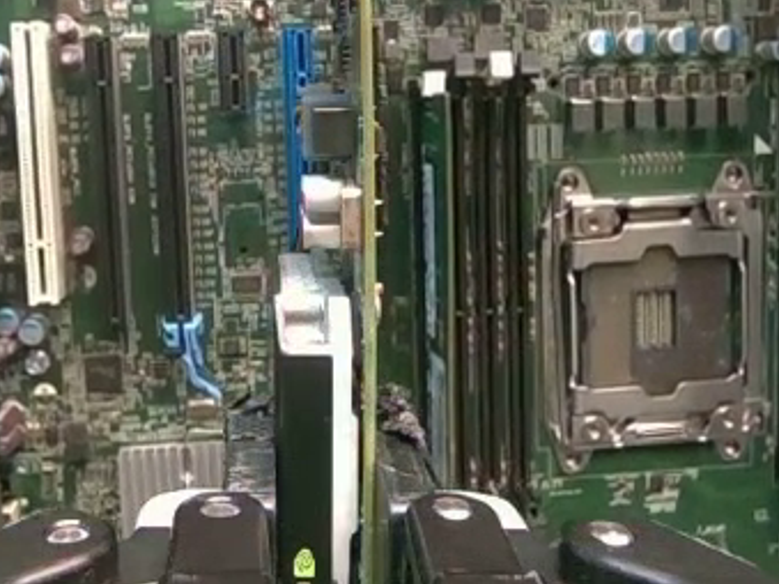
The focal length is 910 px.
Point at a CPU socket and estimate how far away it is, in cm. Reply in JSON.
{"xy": [653, 279], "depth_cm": 29.8}
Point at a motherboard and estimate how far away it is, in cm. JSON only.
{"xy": [637, 72], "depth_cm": 29.4}
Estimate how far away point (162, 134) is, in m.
0.28
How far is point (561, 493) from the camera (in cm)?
30.5
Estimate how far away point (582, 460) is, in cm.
30.2
